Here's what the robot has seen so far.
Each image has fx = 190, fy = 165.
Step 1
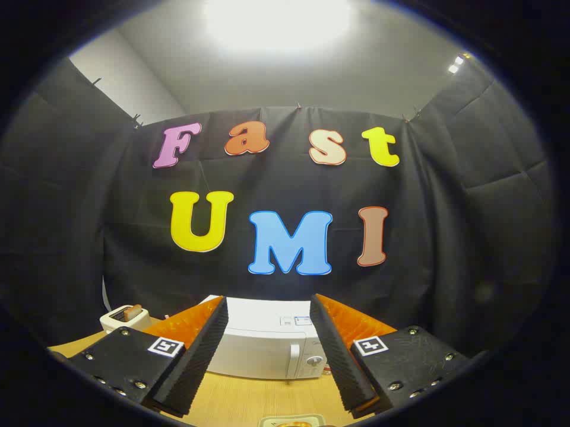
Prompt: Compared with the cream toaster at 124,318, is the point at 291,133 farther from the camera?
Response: Yes.

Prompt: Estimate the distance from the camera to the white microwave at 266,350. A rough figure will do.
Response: 355 millimetres.

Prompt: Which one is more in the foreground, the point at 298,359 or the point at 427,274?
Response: The point at 298,359.

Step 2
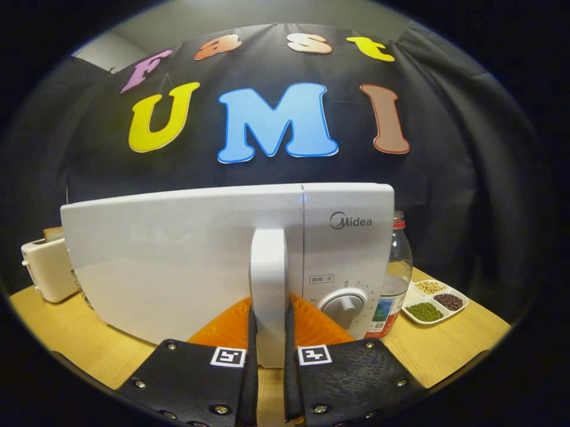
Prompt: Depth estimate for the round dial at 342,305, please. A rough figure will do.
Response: 135 millimetres.

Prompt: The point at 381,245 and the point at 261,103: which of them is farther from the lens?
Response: The point at 261,103.

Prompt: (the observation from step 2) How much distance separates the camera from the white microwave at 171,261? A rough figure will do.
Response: 130 millimetres.

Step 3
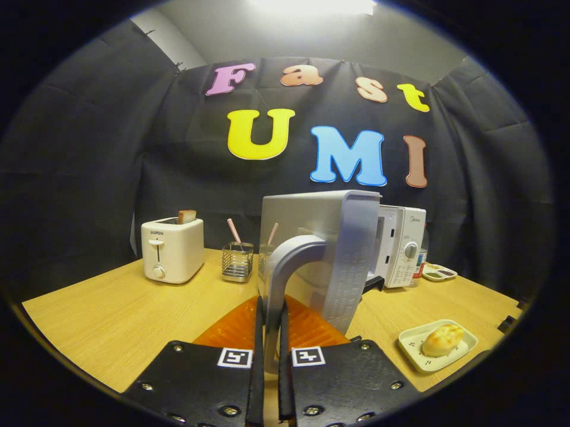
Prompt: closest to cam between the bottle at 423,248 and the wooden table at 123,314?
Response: The wooden table.

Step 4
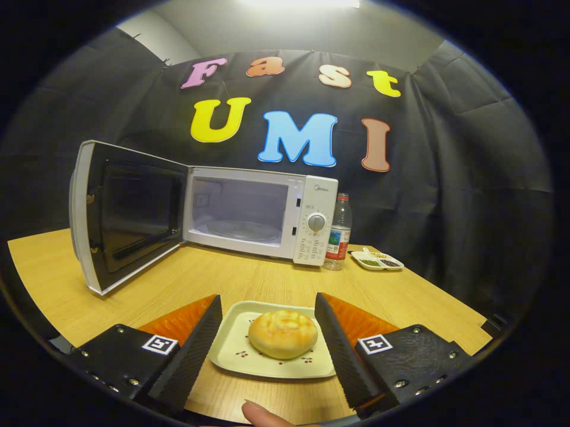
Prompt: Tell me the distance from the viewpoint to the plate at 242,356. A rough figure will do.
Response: 156 millimetres.

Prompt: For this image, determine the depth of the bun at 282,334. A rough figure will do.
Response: 164 millimetres.

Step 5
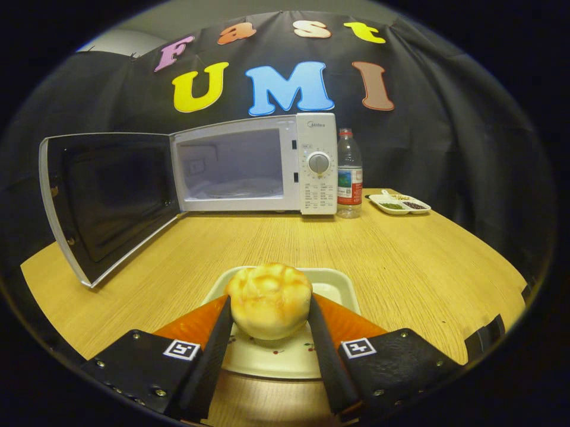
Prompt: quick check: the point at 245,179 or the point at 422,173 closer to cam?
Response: The point at 245,179.

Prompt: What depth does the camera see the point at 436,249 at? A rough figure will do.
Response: 267 millimetres.

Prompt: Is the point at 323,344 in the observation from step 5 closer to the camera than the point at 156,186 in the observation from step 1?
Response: Yes.

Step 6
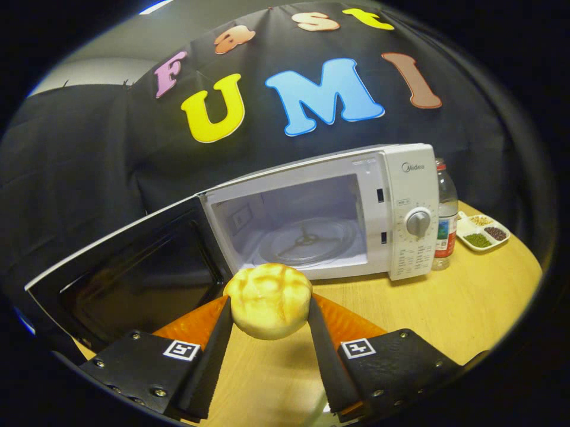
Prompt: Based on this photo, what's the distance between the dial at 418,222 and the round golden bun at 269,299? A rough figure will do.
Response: 231 millimetres.

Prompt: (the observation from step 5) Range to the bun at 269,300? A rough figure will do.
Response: 111 millimetres.

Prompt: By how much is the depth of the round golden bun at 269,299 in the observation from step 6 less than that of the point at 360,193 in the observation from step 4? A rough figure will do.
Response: 716 millimetres.

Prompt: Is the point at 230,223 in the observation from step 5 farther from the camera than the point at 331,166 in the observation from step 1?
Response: No.

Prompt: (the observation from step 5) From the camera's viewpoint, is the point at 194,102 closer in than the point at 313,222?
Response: No.

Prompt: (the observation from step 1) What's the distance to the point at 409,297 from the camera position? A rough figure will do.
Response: 723 millimetres.

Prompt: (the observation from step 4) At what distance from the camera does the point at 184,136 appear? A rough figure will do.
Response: 833 millimetres.

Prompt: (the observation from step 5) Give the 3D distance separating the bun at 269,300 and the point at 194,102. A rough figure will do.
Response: 966 millimetres.

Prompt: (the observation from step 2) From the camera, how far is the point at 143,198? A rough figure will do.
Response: 125 millimetres.

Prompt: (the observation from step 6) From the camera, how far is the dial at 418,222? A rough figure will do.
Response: 224 millimetres.

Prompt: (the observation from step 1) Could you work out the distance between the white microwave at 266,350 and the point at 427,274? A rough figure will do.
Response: 855 millimetres.

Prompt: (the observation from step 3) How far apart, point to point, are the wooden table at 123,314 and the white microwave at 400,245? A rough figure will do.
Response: 634 millimetres.

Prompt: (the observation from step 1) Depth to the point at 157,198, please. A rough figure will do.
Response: 808 millimetres.

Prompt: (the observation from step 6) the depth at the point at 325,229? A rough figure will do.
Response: 509 millimetres.

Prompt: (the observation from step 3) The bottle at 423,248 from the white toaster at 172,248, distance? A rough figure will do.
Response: 658 millimetres.

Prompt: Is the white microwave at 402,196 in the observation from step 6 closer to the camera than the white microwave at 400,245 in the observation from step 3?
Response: Yes.

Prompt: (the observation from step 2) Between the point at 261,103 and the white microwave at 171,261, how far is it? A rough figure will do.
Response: 569 millimetres.

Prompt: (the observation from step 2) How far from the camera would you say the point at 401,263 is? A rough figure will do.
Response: 179 millimetres.

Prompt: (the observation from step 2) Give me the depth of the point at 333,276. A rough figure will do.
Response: 138 millimetres.

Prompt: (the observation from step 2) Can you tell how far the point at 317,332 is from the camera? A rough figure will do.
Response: 85 millimetres.

